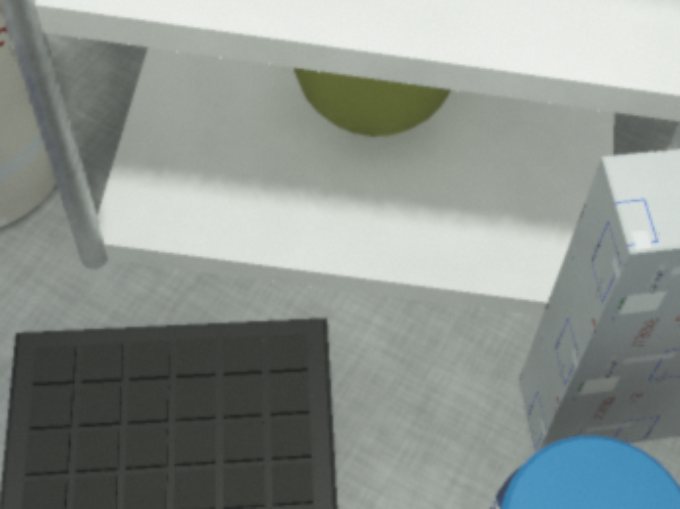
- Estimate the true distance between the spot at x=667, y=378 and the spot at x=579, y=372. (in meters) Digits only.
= 0.04
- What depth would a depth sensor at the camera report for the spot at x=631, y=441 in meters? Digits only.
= 0.51
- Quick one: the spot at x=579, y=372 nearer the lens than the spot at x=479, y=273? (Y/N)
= Y
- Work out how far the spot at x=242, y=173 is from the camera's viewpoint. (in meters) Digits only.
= 0.56
